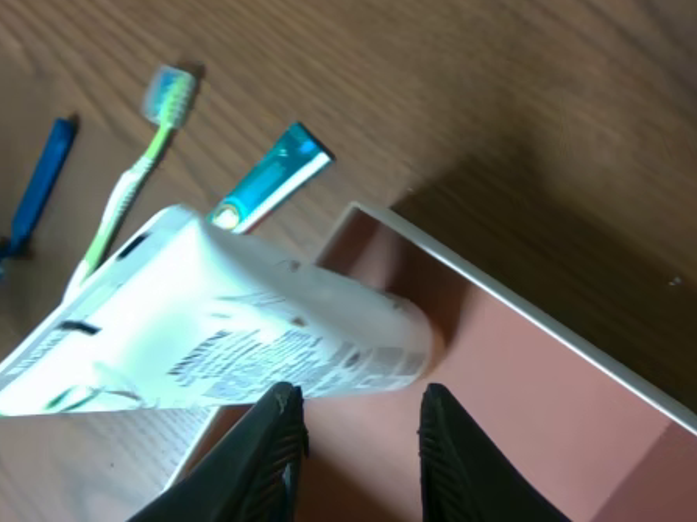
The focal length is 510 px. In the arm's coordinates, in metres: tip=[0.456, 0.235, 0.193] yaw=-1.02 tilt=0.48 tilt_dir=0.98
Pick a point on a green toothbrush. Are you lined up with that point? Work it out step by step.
Green toothbrush: at (170, 88)
Spot straight below the gripper: (425, 311)
Error right in the image ~ -0.159 m
Error up in the image ~ 0.129 m
Image right, in the arm's axes = (cos(yaw), sin(yaw)) = (cos(-1.02), sin(-1.02)) = (0.523, -0.852)
Image up, in the arm's axes = (-sin(yaw), cos(yaw)) = (0.852, 0.523)
Move = error right * image right + error up * image up = -0.159 * (0.523, -0.852) + 0.129 * (0.852, 0.523) = (0.027, 0.203) m
Goal = tip + move = (0.456, 0.235) + (0.027, 0.203) = (0.483, 0.438) m
Distance to move = sqrt(0.027**2 + 0.203**2) = 0.205 m
Lined up (within 0.02 m)? 0.205 >= 0.02, so no
